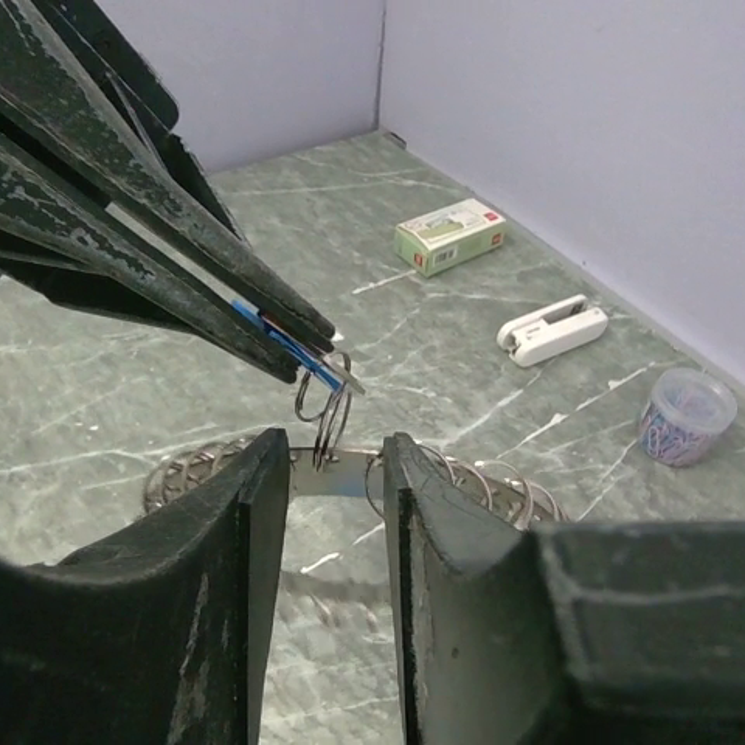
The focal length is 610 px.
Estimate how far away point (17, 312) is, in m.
0.57
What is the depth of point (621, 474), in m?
0.48
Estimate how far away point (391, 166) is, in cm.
79.0
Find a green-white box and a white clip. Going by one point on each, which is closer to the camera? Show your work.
Green-white box: at (435, 241), depth ~ 61.9 cm
White clip: at (567, 325), depth ~ 55.4 cm
Compare the depths: 55.4 < 61.9
Closer to the camera: white clip
